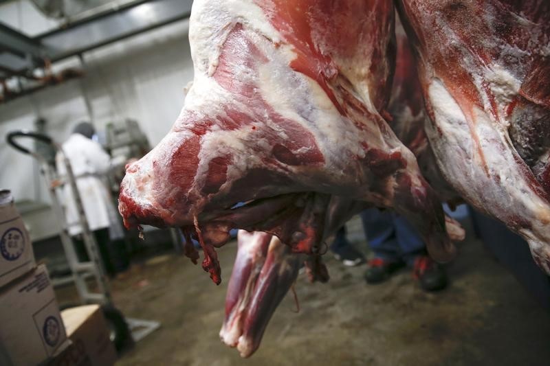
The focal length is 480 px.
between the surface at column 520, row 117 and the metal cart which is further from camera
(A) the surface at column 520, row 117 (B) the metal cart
B
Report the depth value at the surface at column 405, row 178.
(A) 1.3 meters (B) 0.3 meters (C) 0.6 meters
A
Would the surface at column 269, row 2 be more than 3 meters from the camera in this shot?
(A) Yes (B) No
B
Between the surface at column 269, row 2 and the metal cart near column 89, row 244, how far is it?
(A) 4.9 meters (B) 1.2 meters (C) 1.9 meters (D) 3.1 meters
C
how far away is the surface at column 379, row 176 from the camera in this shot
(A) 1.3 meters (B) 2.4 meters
A
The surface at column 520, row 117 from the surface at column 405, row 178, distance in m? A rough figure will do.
0.3 meters
